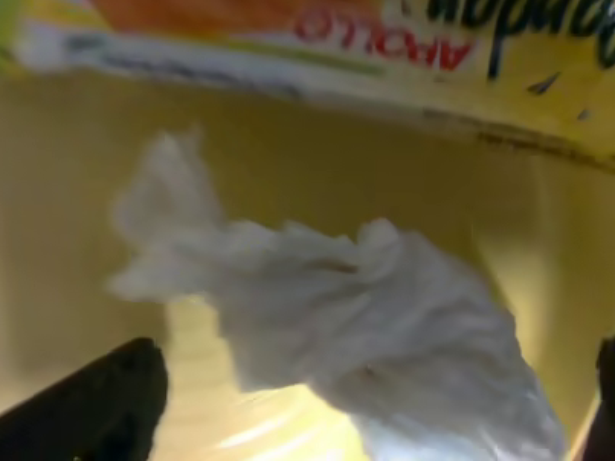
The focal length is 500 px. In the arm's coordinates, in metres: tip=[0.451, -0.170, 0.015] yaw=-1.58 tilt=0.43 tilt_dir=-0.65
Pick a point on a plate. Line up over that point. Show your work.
Plate: pixel (25, 217)
Going straight down, the gripper lands at: (374, 362)
Error right in the image ~ -0.064 m
Error up in the image ~ 0.027 m
Image right, in the arm's axes = (cos(yaw), sin(yaw)) = (cos(-1.58), sin(-1.58)) = (-0.009, -1.000)
Image up, in the arm's axes = (-sin(yaw), cos(yaw)) = (1.000, -0.009)
Move = error right * image right + error up * image up = -0.064 * (-0.009, -1.000) + 0.027 * (1.000, -0.009) = (0.028, 0.064) m
Target = tip + move = (0.451, -0.170) + (0.028, 0.064) = (0.479, -0.106) m
Distance to move = sqrt(0.028**2 + 0.064**2) = 0.070 m
Already lined up (within 0.02 m)? 0.070 >= 0.02, so no
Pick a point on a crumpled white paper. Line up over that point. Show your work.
Crumpled white paper: pixel (344, 312)
Going straight down, the gripper lands at: (374, 362)
Error right in the image ~ -0.008 m
Error up in the image ~ 0.015 m
Image right, in the arm's axes = (cos(yaw), sin(yaw)) = (cos(-1.58), sin(-1.58)) = (-0.009, -1.000)
Image up, in the arm's axes = (-sin(yaw), cos(yaw)) = (1.000, -0.009)
Move = error right * image right + error up * image up = -0.008 * (-0.009, -1.000) + 0.015 * (1.000, -0.009) = (0.015, 0.008) m
Target = tip + move = (0.451, -0.170) + (0.015, 0.008) = (0.466, -0.162) m
Distance to move = sqrt(0.015**2 + 0.008**2) = 0.017 m
Already lined up (within 0.02 m)? 0.017 < 0.02, so yes
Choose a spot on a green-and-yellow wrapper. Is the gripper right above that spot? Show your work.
Green-and-yellow wrapper: pixel (376, 17)
Going straight down, the gripper lands at: (374, 362)
Error right in the image ~ -0.001 m
Error up in the image ~ 0.065 m
Image right, in the arm's axes = (cos(yaw), sin(yaw)) = (cos(-1.58), sin(-1.58)) = (-0.009, -1.000)
Image up, in the arm's axes = (-sin(yaw), cos(yaw)) = (1.000, -0.009)
Move = error right * image right + error up * image up = -0.001 * (-0.009, -1.000) + 0.065 * (1.000, -0.009) = (0.065, 0.000) m
Target = tip + move = (0.451, -0.170) + (0.065, 0.000) = (0.516, -0.170) m
Distance to move = sqrt(0.065**2 + 0.000**2) = 0.065 m
Lined up (within 0.02 m)? 0.065 >= 0.02, so no
